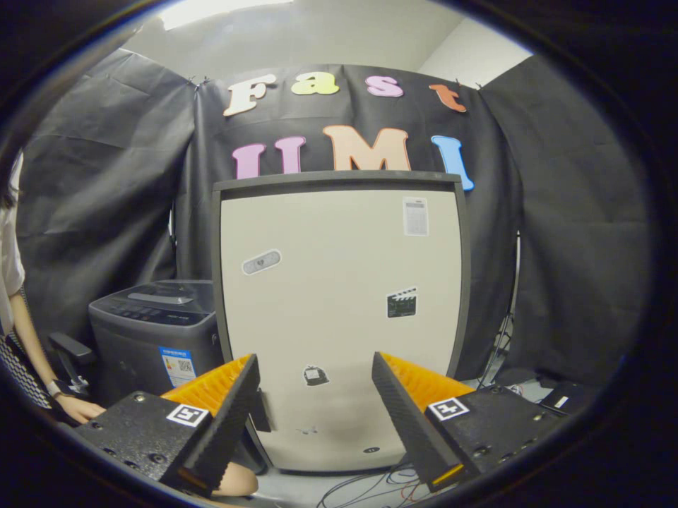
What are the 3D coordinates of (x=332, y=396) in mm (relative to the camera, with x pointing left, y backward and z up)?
(3, -211, -181)

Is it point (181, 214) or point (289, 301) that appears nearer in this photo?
point (289, 301)

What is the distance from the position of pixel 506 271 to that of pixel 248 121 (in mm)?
974

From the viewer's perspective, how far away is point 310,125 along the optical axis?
0.574 meters

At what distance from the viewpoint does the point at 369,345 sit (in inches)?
8.45

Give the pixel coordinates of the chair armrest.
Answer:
(70, 347)

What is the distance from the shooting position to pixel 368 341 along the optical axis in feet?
0.704

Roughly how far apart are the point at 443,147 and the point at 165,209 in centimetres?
90.1

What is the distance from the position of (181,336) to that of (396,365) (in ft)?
0.842

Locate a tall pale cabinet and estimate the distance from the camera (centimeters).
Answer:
(340,303), 21.4 centimeters

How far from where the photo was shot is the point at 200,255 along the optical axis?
2.009ft

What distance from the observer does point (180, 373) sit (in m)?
0.217

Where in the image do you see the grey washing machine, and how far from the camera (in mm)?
(153, 339), 216 mm

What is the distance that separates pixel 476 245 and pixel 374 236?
53.0 cm

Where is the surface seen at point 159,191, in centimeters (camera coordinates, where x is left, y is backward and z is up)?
(54.5, -53.0, 23.2)

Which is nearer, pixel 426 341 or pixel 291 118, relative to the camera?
pixel 426 341

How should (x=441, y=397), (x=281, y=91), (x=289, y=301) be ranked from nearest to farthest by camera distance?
(x=441, y=397)
(x=289, y=301)
(x=281, y=91)

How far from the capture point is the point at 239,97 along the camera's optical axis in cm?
56.6

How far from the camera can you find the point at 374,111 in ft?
1.876

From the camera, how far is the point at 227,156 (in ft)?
1.942
